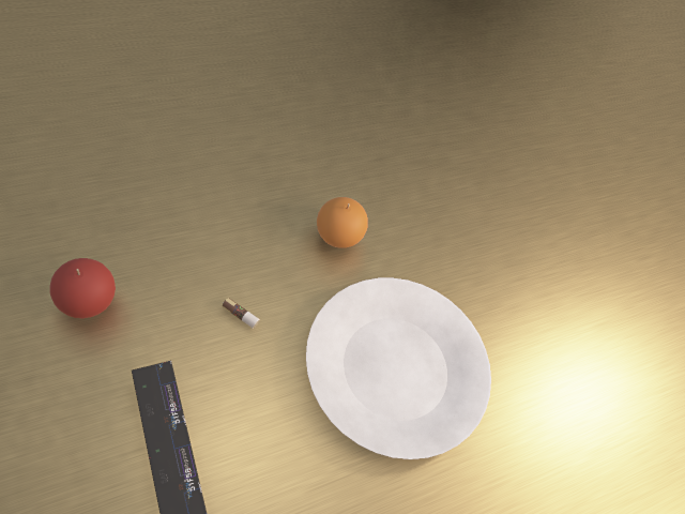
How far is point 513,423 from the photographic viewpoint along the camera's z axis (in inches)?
31.12

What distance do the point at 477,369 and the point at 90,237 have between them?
537mm

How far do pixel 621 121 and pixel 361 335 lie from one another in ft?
2.338

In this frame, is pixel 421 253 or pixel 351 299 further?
pixel 421 253

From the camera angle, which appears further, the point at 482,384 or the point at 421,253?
the point at 421,253

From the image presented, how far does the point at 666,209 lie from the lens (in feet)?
3.475

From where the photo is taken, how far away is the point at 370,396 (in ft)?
2.511

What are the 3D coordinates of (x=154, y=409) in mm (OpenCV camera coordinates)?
(-206, 167, 671)

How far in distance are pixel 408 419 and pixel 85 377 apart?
0.388m

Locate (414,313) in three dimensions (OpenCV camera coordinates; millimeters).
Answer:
(99, 77, 836)

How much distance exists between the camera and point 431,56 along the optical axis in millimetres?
1147

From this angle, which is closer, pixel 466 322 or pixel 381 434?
pixel 381 434

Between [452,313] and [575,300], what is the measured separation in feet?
0.704

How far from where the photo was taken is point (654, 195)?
42.19 inches

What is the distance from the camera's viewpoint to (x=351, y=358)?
788mm

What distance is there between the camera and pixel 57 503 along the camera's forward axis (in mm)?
638

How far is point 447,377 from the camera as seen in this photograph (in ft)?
2.628
